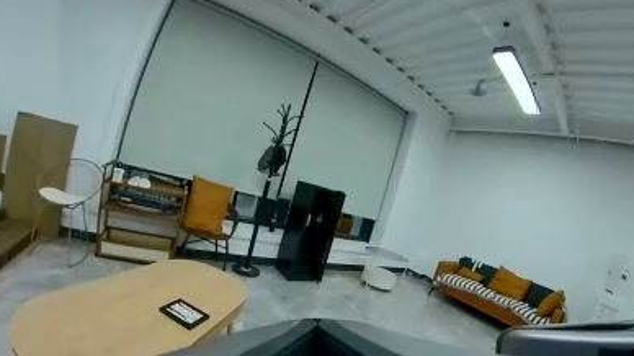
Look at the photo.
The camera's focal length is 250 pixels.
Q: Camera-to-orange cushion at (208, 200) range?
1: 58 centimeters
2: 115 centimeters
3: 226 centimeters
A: 3
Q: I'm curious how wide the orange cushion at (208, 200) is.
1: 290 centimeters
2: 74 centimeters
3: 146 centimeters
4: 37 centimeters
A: 4
